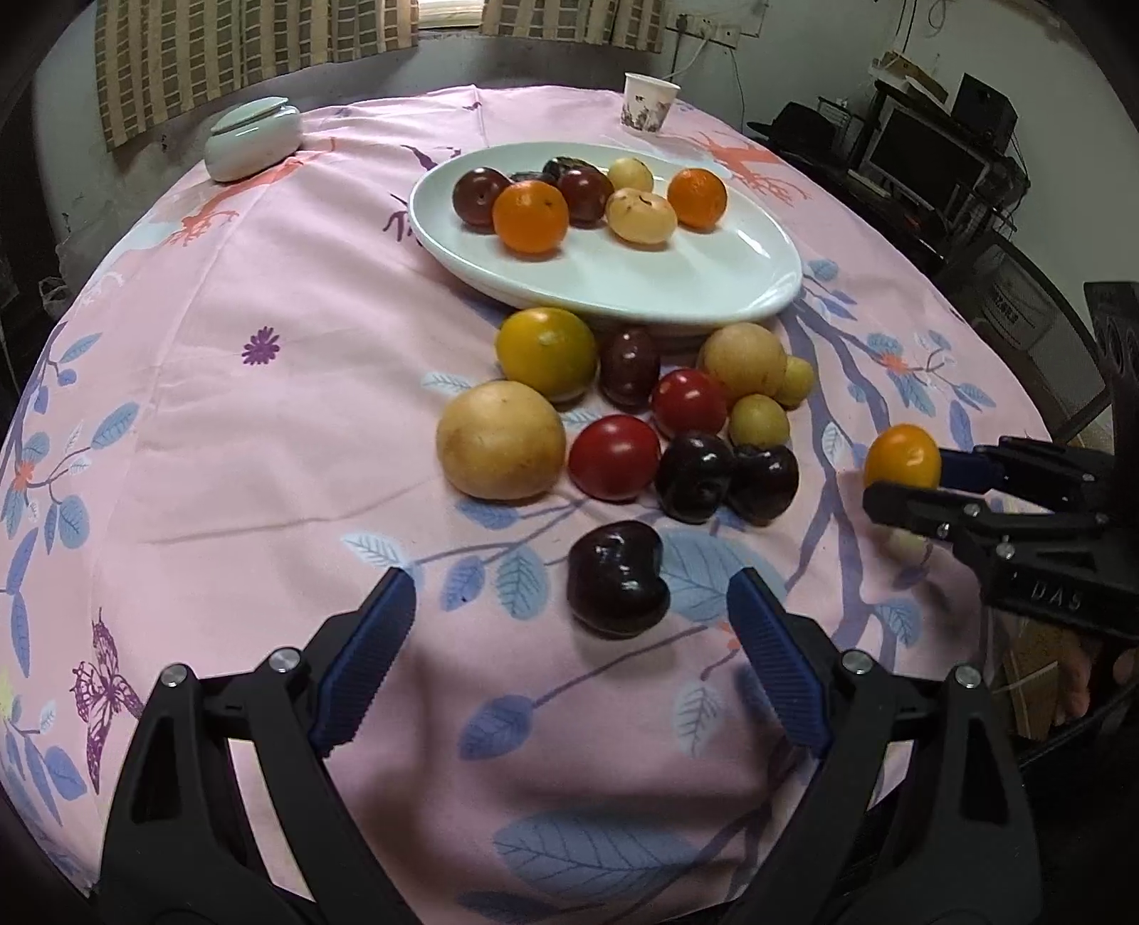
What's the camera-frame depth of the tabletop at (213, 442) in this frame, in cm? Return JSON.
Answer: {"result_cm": 15.3}
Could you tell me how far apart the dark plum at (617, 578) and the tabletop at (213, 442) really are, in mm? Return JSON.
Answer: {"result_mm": 185}
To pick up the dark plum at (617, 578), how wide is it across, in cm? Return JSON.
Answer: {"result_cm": 2.8}
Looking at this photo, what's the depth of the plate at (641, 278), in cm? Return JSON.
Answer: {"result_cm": 24.0}
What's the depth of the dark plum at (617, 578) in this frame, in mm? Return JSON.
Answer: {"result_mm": 122}
